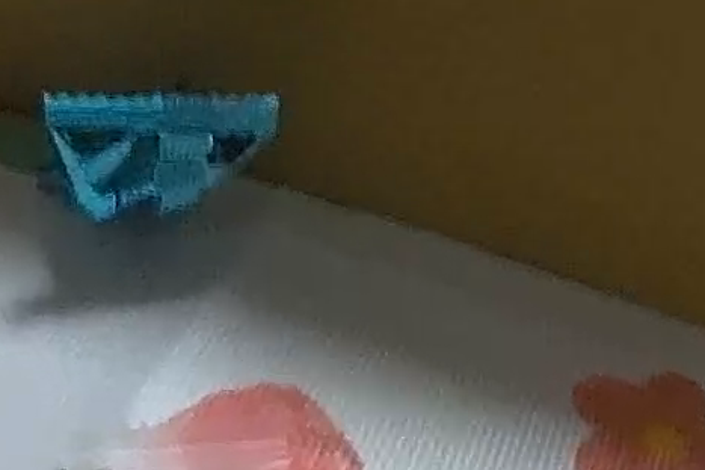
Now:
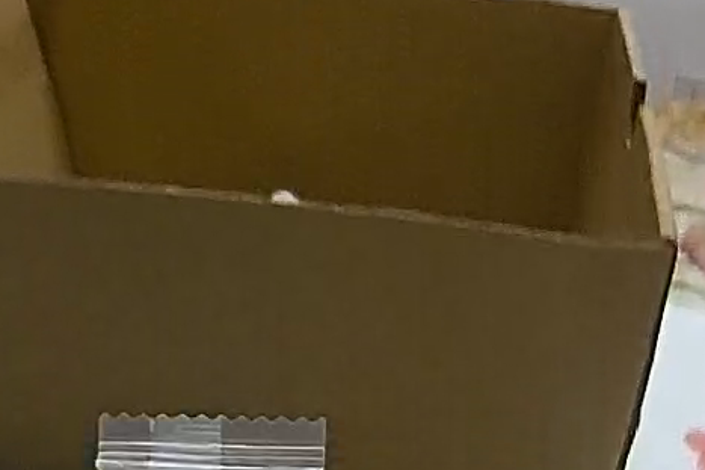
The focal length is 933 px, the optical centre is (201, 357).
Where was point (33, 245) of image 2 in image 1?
out of view
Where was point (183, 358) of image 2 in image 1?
out of view
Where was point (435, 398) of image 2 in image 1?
out of view
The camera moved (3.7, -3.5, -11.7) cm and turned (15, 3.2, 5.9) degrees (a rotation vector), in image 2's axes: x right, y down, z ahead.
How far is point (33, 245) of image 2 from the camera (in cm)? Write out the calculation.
Same point in image 1: out of view, so can't triangulate
Depth ≈ 24.8 cm
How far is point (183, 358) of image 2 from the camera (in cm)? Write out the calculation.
Same point in image 1: out of view, so can't triangulate
Depth ≈ 25.6 cm
